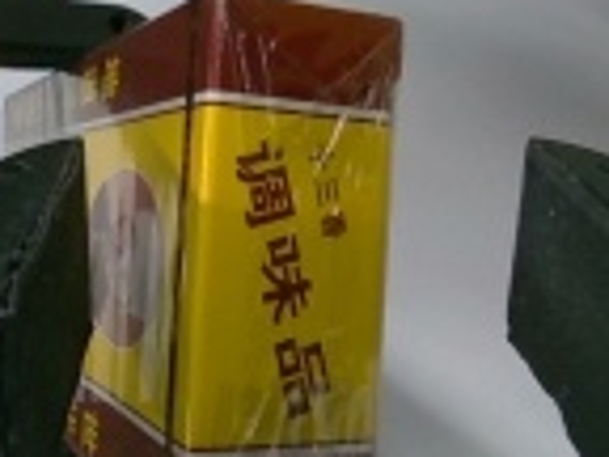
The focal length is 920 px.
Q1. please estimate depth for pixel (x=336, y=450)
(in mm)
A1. about 102 mm

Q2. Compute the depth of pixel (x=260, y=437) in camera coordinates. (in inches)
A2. about 3.9 in

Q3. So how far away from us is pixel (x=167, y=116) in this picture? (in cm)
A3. about 10.5 cm

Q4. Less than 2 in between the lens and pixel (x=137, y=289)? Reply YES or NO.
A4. NO

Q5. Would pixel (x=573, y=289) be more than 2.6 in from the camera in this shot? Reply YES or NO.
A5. YES

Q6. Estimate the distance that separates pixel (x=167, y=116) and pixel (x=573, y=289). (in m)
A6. about 0.048 m

